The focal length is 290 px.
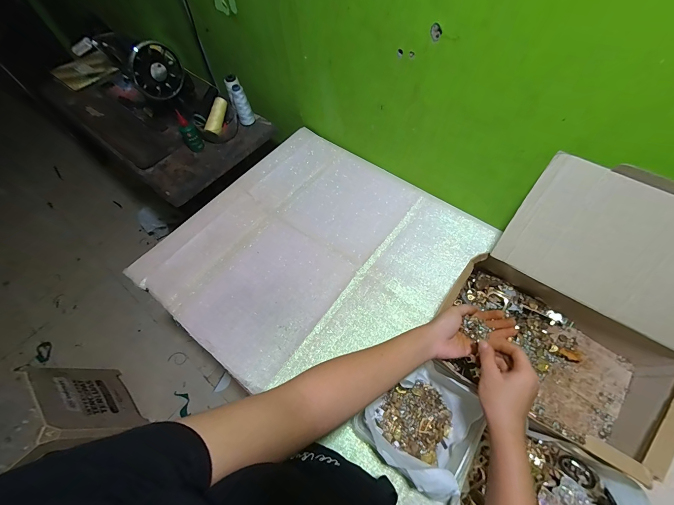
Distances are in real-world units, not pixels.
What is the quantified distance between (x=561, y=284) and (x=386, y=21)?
0.547 meters

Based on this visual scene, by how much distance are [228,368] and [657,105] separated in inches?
29.92

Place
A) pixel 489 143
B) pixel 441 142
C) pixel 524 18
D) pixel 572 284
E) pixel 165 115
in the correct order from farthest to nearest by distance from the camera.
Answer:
pixel 165 115 > pixel 441 142 > pixel 489 143 > pixel 572 284 > pixel 524 18

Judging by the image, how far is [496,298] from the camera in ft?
1.798

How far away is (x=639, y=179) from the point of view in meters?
0.415

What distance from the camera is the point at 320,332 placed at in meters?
0.581

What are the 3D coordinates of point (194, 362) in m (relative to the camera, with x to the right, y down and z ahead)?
(-0.653, 0.507, 1.326)

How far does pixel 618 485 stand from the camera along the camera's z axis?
0.399 meters

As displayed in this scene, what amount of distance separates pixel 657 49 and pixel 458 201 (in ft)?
1.274

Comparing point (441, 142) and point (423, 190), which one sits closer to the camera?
point (441, 142)

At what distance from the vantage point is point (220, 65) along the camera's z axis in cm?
93.7

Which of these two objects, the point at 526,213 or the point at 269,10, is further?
the point at 269,10

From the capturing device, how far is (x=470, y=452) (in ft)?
1.387

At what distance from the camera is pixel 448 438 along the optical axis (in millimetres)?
468

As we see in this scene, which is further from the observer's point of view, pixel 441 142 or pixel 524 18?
pixel 441 142

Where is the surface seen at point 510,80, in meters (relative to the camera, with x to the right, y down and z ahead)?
(0.264, -0.262, 0.441)

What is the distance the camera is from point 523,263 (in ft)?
1.606

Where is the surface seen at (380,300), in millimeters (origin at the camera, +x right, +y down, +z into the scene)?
(90, 101, 606)

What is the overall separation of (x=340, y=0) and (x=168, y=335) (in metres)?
1.450

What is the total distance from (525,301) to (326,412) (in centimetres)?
44.0

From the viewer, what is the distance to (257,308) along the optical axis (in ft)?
2.018

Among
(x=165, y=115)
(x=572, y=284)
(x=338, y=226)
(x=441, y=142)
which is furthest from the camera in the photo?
(x=165, y=115)

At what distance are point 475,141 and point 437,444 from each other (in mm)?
546
